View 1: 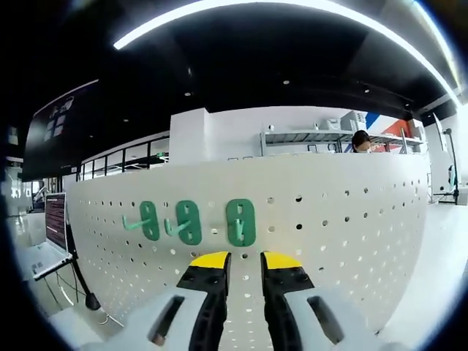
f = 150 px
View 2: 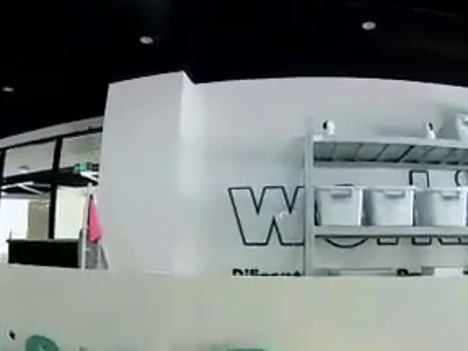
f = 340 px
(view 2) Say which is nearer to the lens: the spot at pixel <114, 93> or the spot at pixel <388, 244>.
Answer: spot at pixel <388, 244>
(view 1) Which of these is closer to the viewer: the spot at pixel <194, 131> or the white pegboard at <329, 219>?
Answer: white pegboard at <329, 219>
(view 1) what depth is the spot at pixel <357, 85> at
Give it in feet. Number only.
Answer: 6.0
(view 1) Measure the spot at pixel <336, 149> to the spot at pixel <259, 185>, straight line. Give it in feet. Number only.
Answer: 10.0
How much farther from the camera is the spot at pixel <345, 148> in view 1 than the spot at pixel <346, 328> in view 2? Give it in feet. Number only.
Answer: 7.9
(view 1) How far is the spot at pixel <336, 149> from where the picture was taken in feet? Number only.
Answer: 8.3
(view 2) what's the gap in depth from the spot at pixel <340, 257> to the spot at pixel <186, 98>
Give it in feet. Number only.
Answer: 1.3
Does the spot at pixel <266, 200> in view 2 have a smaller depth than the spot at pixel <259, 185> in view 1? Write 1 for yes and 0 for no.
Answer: 0
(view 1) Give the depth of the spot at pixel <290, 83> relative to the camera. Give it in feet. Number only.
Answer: 6.9
